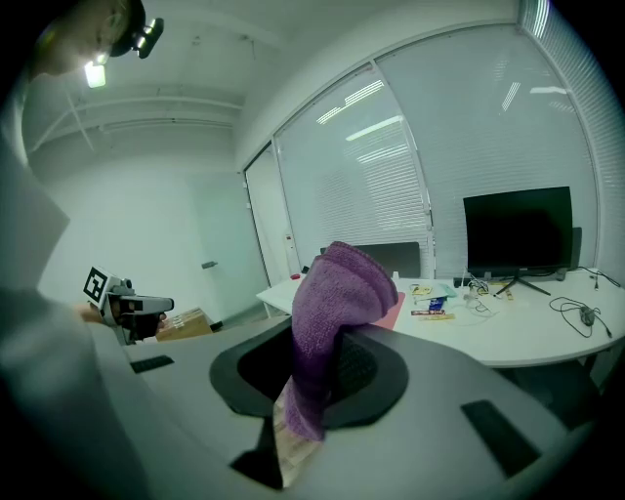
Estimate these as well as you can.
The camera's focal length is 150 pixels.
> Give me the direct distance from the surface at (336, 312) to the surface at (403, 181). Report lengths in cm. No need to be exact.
98
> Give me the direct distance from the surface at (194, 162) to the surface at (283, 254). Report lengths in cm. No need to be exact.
200
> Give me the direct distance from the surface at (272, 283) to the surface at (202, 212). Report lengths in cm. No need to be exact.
155
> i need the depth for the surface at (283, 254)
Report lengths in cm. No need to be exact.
212
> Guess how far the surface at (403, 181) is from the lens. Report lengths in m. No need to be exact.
0.77
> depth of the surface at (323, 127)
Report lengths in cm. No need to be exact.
103
